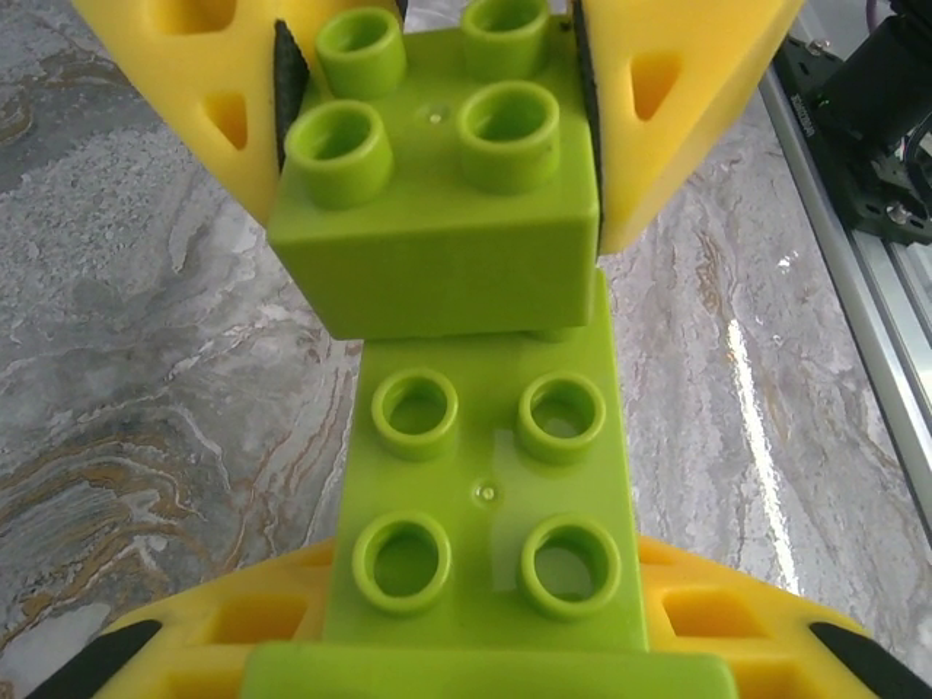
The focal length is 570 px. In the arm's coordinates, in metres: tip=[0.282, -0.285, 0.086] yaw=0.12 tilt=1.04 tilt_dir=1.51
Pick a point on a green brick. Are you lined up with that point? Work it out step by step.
Green brick: pixel (428, 251)
Where the gripper would land if it went straight down: (481, 565)
Gap right in the picture ≈ -0.021 m
Gap up in the picture ≈ 0.018 m
Picture right, in the arm's axes = (cos(yaw), sin(yaw)) = (cos(0.12), sin(0.12)) = (0.993, 0.120)
Picture up, in the arm's axes = (-sin(yaw), cos(yaw)) = (-0.120, 0.993)
Move = gap right * picture right + gap up * picture up = -0.021 * (0.993, 0.120) + 0.018 * (-0.120, 0.993) = (-0.023, 0.015) m
New position = tip + move = (0.282, -0.285) + (-0.023, 0.015) = (0.259, -0.270) m
Length of the move = sqrt((-0.023)^2 + 0.015^2) = 0.027 m
Lined up (within 0.02 m)? 0.027 >= 0.02, so no
